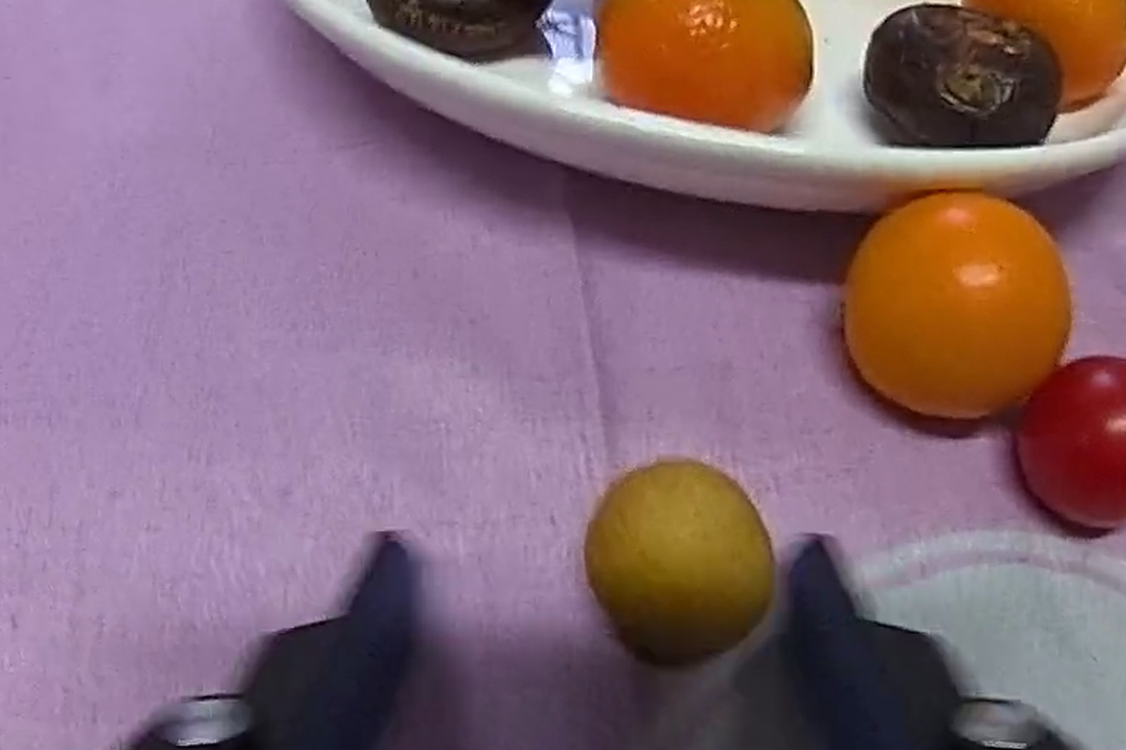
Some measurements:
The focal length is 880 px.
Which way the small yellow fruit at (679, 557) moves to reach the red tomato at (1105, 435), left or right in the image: right.
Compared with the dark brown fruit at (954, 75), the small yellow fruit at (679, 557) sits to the left in the photo.
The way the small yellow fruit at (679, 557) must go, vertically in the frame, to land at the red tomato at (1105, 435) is up.
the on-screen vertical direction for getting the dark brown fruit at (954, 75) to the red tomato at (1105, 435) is down
